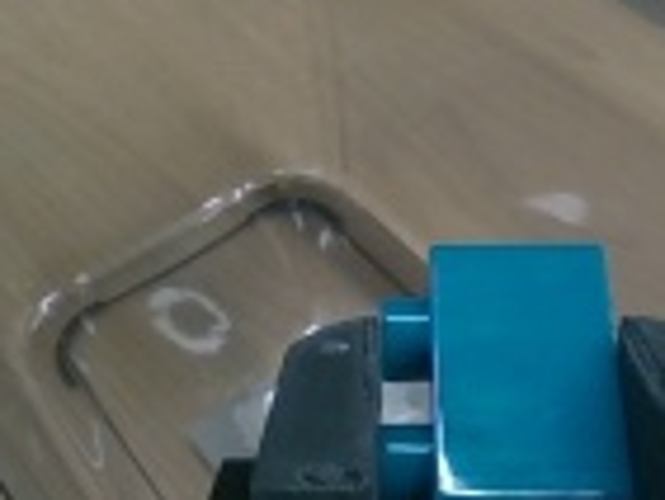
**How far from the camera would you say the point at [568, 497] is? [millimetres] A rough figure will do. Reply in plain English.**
About 90 millimeters from the camera.

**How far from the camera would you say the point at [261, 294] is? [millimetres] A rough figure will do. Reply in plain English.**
About 337 millimeters from the camera.

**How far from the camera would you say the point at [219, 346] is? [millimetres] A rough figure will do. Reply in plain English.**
About 326 millimeters from the camera.

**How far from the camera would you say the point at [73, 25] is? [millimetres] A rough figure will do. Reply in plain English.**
About 310 millimeters from the camera.

